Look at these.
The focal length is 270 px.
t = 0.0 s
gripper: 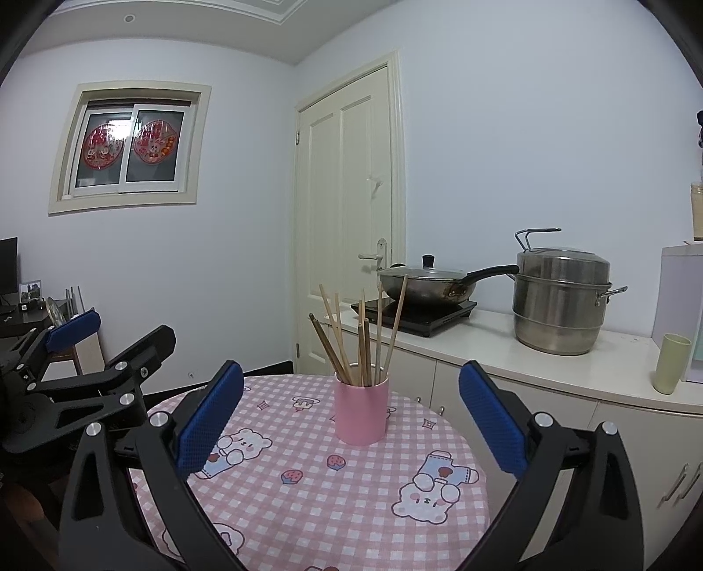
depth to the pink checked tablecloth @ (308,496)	0.255 metres
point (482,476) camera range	0.266 metres
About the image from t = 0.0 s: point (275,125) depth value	1.695 metres
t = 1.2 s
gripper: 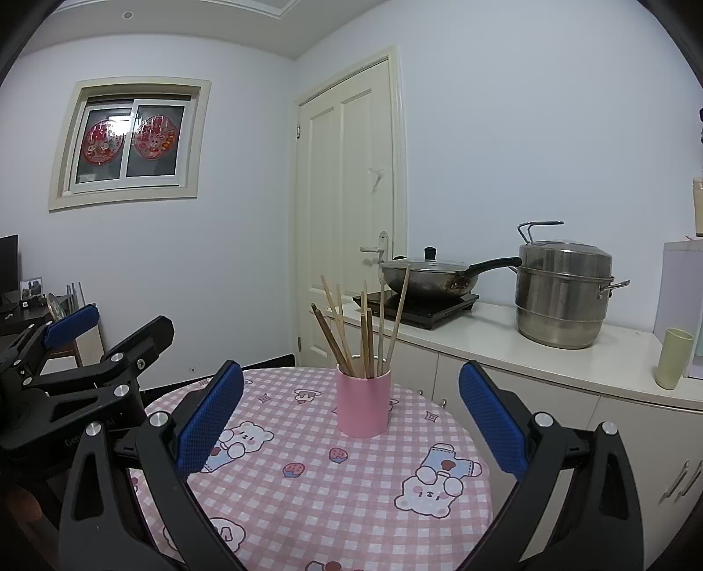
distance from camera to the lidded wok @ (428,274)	0.708 metres
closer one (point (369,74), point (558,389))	point (558,389)
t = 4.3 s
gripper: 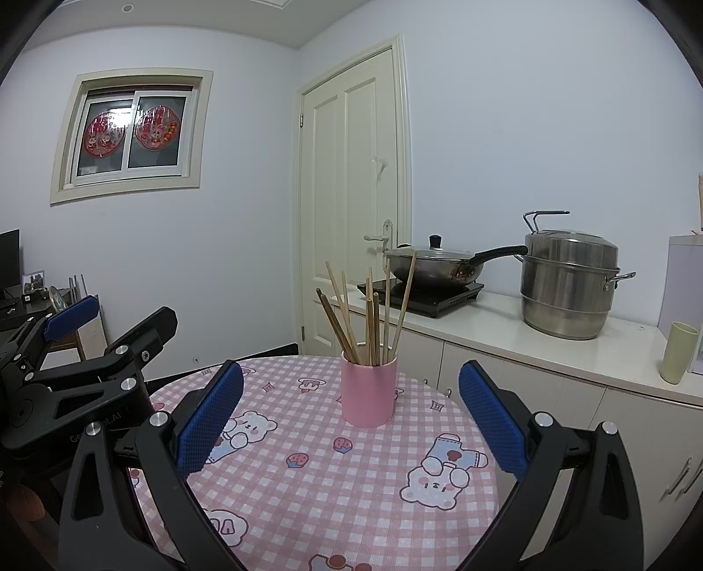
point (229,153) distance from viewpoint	1.482 metres
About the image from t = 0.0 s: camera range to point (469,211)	0.955 metres
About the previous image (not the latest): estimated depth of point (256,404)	0.440 metres
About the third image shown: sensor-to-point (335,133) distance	1.445 metres
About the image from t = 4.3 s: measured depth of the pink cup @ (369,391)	0.349 metres
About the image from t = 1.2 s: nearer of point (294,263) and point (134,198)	point (134,198)
